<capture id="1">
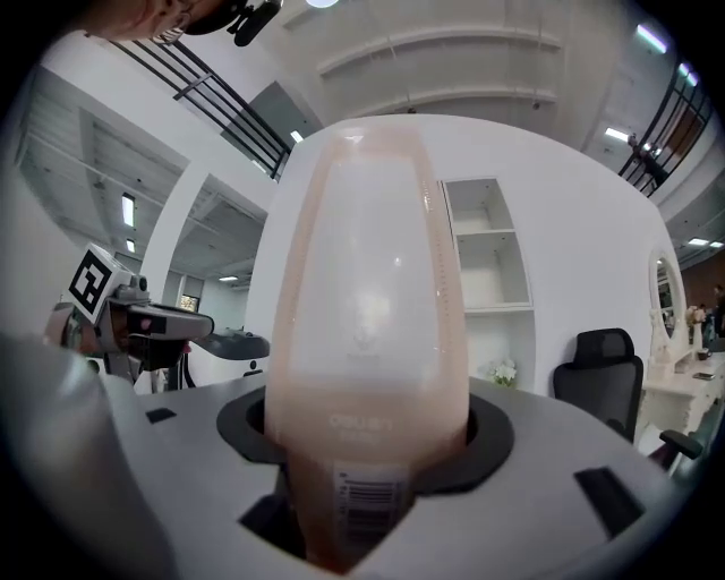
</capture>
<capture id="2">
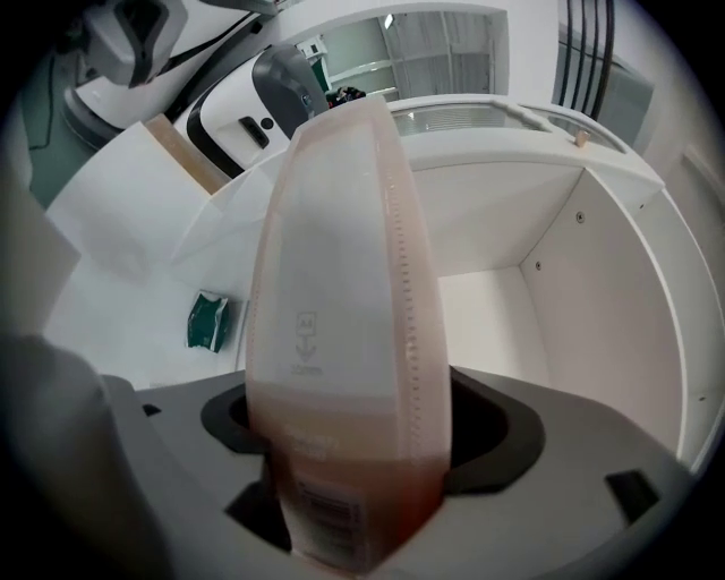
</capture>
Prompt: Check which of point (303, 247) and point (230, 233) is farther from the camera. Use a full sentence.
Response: Of point (303, 247) and point (230, 233), the one sitting further away is point (230, 233).

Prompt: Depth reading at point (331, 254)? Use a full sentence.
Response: The camera depth at point (331, 254) is 0.3 feet.

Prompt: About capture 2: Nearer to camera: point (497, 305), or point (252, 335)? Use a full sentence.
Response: Of point (497, 305) and point (252, 335), the lower depth value goes to point (252, 335).

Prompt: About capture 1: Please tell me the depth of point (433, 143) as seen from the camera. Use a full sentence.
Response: Judging by eye, point (433, 143) is 3.4 feet from the camera.

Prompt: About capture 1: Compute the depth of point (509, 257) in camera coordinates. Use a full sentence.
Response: The depth of point (509, 257) is 2.0 feet.

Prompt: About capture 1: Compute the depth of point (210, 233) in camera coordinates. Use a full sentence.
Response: Measured from the camera, point (210, 233) is 6.9 feet away.

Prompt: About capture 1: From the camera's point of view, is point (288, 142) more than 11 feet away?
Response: no

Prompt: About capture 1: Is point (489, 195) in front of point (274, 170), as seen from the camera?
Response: yes

